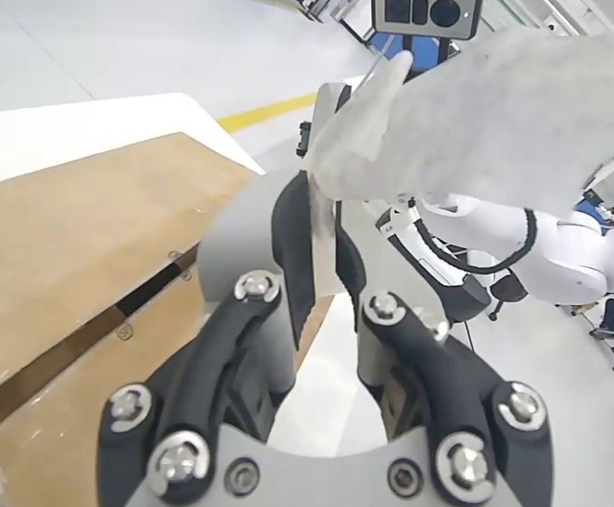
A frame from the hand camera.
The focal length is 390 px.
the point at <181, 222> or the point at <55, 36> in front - The point at <181, 222>
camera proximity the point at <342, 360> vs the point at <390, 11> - The point at <390, 11>
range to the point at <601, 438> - 281.2 cm
